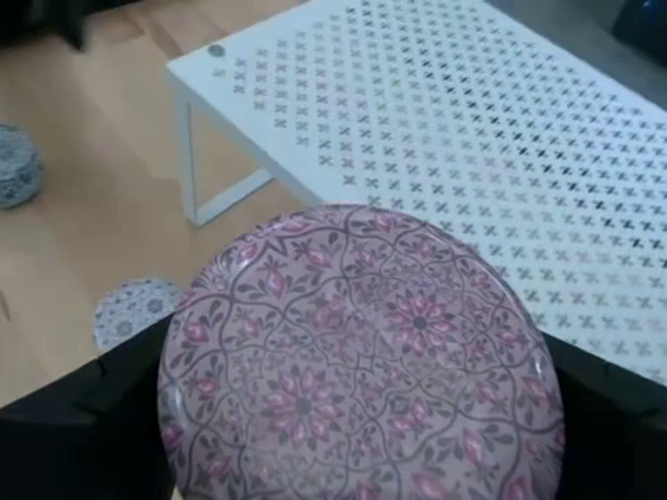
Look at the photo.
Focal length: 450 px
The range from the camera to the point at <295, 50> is 26 centimeters.
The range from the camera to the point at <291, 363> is 6 centimeters.
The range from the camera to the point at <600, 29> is 244 centimeters.
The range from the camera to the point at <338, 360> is 6 centimeters.
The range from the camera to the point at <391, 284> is 7 centimeters.
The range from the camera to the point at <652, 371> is 19 centimeters.
